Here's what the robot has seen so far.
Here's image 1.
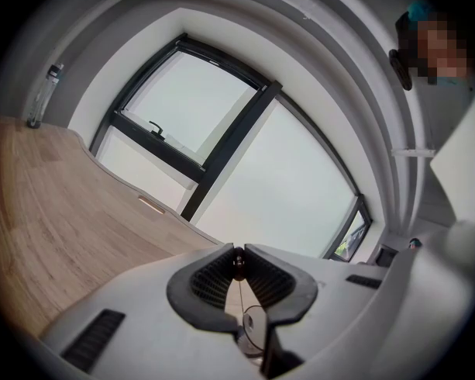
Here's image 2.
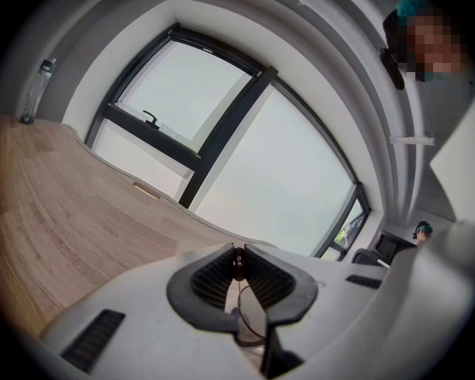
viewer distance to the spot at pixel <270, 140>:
33 inches
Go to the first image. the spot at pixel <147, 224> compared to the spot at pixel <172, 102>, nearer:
The spot at pixel <147, 224>
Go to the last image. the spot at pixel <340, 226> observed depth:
46 inches
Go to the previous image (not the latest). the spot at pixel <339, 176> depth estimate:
41 inches
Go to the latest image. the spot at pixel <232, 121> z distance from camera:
26 inches
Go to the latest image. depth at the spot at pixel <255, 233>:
39 inches
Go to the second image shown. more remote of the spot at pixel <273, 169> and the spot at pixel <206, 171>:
The spot at pixel <273, 169>
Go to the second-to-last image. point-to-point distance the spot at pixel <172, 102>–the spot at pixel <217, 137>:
17 inches
